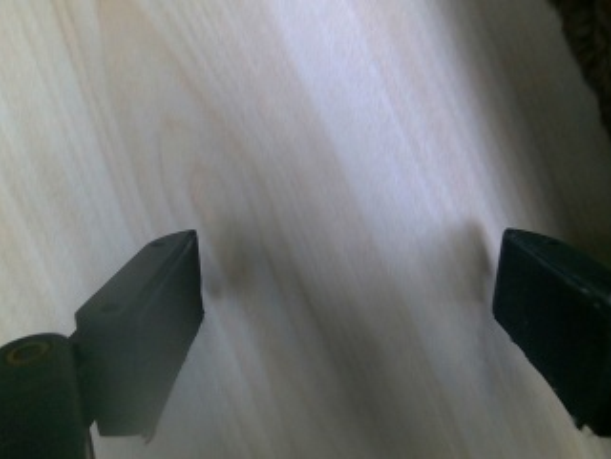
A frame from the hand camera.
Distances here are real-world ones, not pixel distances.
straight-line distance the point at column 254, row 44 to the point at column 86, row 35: 1.8 in
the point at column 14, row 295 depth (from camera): 4.5 in
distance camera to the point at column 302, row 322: 4.4 in
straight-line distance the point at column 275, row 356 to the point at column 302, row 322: 0.5 in
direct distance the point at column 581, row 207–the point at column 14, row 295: 6.1 in
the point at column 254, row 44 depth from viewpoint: 4.2 in
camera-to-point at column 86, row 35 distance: 4.3 in
